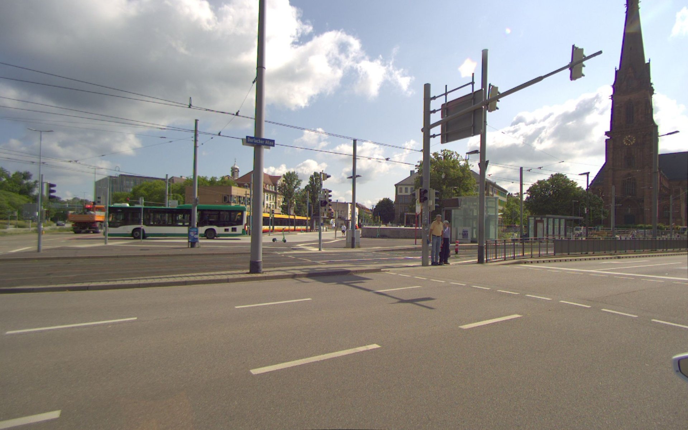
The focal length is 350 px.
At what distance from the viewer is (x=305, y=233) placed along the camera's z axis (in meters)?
46.6

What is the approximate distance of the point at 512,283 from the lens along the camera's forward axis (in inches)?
339

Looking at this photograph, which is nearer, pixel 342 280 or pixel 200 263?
pixel 342 280

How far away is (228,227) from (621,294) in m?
32.0

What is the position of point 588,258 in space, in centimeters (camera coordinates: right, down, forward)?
(1215, 198, 1769)

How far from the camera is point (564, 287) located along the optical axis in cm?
815

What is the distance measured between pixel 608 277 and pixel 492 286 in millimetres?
4457

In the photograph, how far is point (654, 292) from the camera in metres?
7.81

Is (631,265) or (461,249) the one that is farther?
(461,249)

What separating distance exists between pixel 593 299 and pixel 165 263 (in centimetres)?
1293

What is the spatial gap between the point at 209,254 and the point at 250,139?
8.43 metres

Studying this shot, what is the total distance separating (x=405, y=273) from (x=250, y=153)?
563 centimetres

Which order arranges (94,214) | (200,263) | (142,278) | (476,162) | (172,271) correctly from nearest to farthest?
(142,278) → (172,271) → (200,263) → (476,162) → (94,214)

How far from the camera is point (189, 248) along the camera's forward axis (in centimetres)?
1791

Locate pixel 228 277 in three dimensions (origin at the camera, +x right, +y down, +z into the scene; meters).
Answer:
(-3.08, 1.51, 9.19)

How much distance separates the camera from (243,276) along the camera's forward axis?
31.1 ft

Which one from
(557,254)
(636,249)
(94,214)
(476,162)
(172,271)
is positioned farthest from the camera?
(94,214)

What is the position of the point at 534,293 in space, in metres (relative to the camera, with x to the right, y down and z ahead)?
(3.86, 1.49, 7.24)

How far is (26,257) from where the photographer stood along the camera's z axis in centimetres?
1385

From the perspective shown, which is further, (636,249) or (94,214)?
(94,214)

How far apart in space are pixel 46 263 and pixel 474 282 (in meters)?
13.9

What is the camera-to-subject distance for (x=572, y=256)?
18752mm

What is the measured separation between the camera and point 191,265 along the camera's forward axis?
12.5 metres
